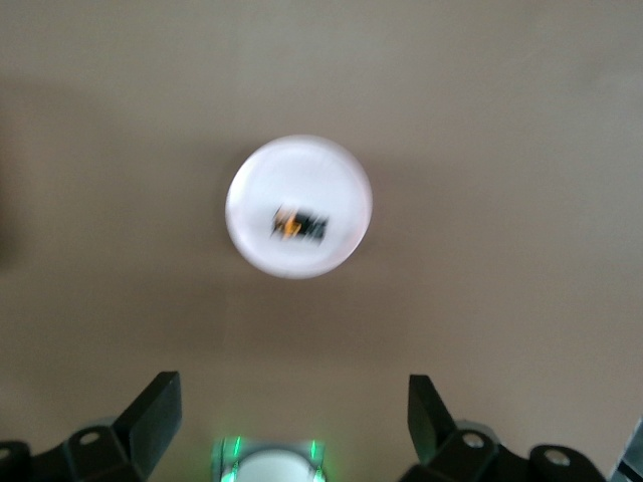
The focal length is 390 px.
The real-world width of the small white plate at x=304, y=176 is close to 7.5 in.
